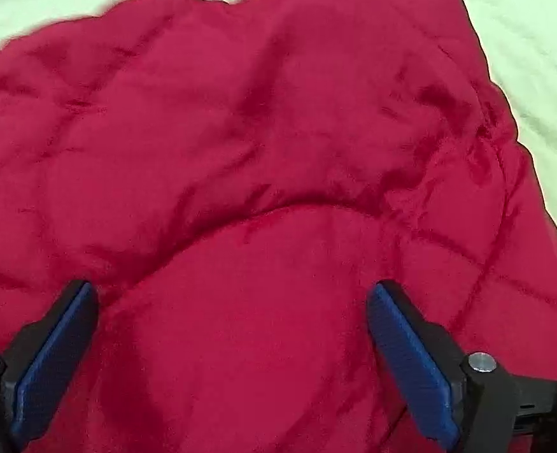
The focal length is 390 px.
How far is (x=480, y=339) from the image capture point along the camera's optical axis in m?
0.104

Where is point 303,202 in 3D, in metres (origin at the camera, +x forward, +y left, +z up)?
(0.124, -0.008, 0.007)

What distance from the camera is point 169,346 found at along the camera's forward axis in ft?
0.361

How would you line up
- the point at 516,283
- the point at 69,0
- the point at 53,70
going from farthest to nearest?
the point at 69,0 → the point at 53,70 → the point at 516,283

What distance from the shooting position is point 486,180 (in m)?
0.129

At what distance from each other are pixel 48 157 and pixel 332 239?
11.6 centimetres

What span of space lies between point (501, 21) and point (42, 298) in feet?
1.209

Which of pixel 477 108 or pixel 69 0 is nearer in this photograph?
pixel 477 108

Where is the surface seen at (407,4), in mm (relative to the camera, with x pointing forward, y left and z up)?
(154, -63, 99)

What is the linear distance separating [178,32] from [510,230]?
16.1 centimetres

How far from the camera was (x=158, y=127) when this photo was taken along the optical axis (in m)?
0.129

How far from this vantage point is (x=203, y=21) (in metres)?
0.158

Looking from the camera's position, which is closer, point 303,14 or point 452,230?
point 452,230

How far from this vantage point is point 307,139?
0.412 feet

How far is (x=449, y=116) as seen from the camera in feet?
0.446

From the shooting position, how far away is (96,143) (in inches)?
5.27

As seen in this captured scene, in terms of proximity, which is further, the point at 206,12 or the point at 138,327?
the point at 206,12

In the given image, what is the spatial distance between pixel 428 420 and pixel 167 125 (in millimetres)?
118

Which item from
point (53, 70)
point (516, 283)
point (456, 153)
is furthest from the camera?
point (53, 70)

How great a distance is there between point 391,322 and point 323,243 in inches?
1.32

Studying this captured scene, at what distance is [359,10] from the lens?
14.8cm

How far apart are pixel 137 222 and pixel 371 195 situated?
0.242 ft

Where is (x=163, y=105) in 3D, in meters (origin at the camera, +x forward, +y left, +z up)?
(0.133, 0.041, 0.043)
